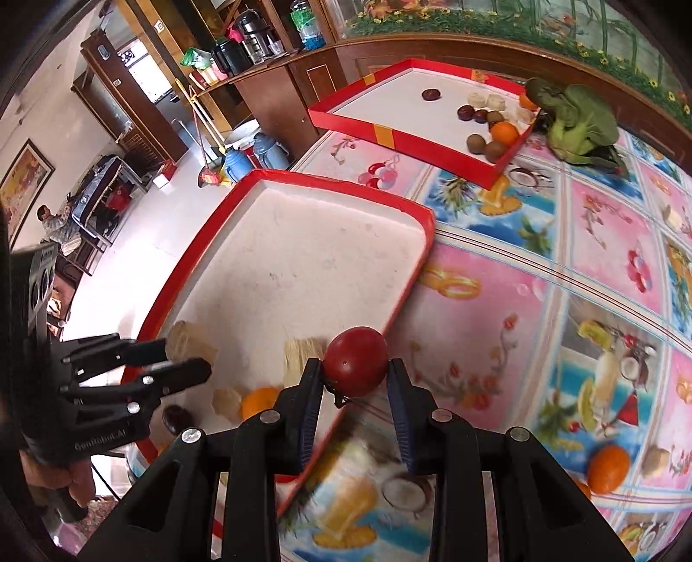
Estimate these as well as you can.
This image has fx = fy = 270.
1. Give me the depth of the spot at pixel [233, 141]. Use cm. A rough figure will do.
141 cm.
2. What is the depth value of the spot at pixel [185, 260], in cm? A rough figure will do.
23 cm.
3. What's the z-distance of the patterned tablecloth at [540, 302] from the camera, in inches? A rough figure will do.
6 in.
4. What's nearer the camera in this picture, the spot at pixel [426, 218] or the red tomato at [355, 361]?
The red tomato at [355, 361].
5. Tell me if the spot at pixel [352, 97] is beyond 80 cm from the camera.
Nope.
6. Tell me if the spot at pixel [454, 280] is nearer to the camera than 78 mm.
Nope.
